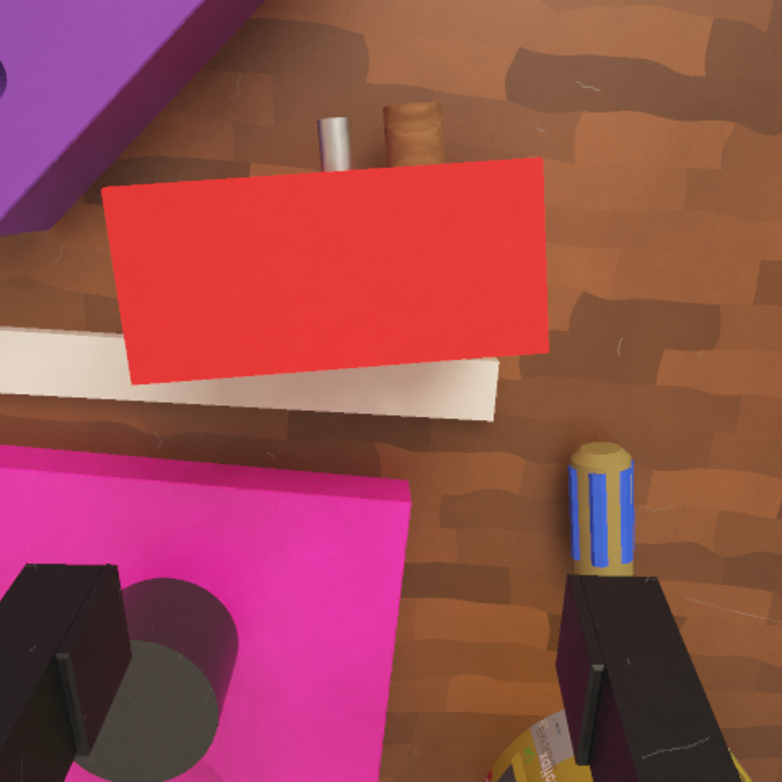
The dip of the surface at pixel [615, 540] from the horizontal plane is 7°.
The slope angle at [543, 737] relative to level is 87°.
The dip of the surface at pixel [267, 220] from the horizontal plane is 0°.
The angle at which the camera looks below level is 76°.
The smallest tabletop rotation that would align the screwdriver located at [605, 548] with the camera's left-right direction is 85°.
